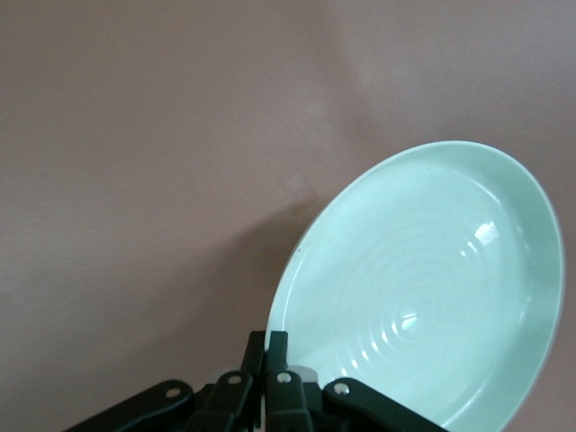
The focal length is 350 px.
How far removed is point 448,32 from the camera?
28.7 centimetres

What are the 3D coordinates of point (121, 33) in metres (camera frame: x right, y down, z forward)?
(-0.116, -0.127, 0.236)

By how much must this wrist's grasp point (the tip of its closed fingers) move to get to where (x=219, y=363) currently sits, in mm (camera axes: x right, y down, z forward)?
(-44, 47, 100)

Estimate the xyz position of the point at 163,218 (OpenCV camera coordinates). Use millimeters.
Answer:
(-91, -1, 249)

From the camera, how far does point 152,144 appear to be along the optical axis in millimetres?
245

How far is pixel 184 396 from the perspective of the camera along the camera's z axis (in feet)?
0.354

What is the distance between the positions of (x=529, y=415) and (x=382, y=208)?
0.315 m

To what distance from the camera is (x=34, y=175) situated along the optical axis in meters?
0.231

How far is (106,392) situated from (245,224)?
6.16 inches

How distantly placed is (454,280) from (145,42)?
249mm

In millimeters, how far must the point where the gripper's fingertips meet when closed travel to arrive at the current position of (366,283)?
56

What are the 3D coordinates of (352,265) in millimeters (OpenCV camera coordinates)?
(28, 21, 160)

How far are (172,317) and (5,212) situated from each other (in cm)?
13.0

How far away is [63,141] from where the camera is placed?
23.3cm

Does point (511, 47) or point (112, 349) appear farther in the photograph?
point (511, 47)

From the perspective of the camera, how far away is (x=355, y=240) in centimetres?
15.8

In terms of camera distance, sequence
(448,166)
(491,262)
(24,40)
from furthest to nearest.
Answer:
(24,40) → (491,262) → (448,166)

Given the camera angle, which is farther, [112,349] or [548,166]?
[548,166]

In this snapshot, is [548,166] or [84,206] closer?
[84,206]

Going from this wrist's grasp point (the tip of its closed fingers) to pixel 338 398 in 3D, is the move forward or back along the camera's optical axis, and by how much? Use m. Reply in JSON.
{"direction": "back", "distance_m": 0.059}

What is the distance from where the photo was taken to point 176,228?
0.252 meters

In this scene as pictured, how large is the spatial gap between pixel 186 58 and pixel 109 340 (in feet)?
0.684

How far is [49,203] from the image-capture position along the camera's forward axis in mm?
234

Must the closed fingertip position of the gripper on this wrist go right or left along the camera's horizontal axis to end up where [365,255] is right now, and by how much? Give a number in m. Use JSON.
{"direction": "right", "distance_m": 0.045}

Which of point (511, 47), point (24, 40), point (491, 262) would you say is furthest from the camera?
point (511, 47)

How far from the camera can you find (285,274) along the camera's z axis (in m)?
0.151

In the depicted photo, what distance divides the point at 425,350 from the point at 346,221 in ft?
0.292
